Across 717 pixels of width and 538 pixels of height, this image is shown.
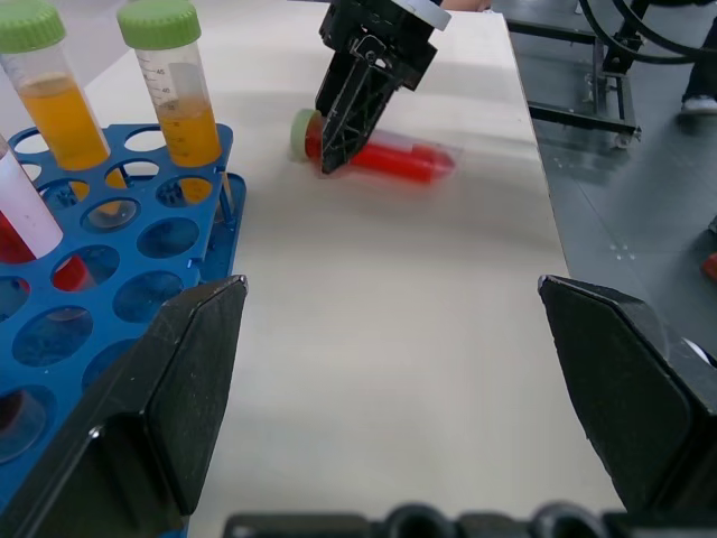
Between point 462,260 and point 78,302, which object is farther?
point 462,260

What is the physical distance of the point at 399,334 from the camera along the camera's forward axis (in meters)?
0.228

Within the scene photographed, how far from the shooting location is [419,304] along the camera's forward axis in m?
0.242

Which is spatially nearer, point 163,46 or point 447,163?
point 163,46

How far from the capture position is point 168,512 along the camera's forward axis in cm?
6.8

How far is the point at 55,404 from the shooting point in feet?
0.480

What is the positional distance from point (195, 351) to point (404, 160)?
243 millimetres

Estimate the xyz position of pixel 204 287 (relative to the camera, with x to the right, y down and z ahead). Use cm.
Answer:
(-3.1, 0.3, 8.8)

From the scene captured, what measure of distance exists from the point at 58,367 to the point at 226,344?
0.103 metres

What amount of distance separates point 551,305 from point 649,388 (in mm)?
33

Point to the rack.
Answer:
(123, 279)

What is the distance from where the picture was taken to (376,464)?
7.19 inches

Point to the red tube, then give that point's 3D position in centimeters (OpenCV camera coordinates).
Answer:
(392, 159), at (2.2, -7.4, 29.4)

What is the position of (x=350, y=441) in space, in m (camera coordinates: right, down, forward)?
(-0.004, 0.073, 0.189)

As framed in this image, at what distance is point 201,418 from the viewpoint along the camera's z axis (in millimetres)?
73

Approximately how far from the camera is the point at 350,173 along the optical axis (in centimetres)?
32.3

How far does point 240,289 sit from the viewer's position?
9.9 centimetres

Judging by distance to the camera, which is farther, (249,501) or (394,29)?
(394,29)

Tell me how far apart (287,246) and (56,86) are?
0.457 ft
